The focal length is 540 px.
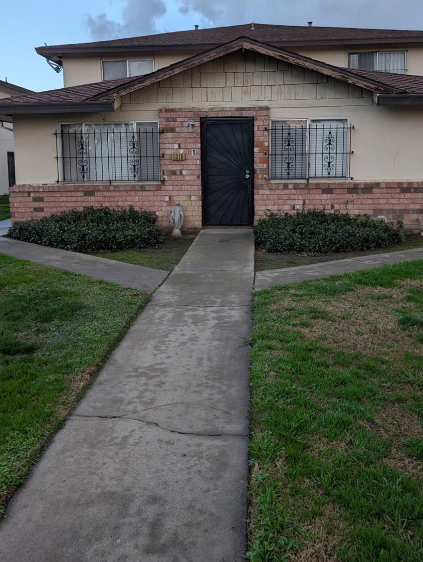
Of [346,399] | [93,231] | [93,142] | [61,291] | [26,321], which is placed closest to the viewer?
[346,399]

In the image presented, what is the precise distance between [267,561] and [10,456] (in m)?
1.55

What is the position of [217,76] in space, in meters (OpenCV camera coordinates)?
(0.12, -4.28, 11.08)

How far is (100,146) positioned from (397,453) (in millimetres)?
10213

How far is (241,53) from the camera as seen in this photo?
1094 centimetres

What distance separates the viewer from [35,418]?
11.3 feet

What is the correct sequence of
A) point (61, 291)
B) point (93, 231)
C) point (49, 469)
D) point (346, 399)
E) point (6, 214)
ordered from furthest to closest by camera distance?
point (6, 214)
point (93, 231)
point (61, 291)
point (346, 399)
point (49, 469)

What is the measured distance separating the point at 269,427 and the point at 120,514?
1032 millimetres

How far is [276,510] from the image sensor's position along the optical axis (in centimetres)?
257

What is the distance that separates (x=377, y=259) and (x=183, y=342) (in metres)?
4.56

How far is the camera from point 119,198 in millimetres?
11638

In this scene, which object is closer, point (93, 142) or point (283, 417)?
point (283, 417)

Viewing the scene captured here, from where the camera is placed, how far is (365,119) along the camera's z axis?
10991 mm

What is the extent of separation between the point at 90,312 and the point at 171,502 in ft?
10.6

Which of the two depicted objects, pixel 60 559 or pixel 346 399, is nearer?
pixel 60 559

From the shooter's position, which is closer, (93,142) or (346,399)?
(346,399)

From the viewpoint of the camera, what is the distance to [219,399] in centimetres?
373

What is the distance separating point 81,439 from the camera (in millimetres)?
3280

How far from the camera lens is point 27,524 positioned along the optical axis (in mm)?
2570

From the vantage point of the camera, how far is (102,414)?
3.56 m

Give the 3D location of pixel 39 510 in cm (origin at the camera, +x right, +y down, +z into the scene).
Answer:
(-82, 108, 267)

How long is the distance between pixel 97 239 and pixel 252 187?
3607mm

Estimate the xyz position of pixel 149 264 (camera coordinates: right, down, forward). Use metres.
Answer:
(-0.96, -0.25, 8.33)
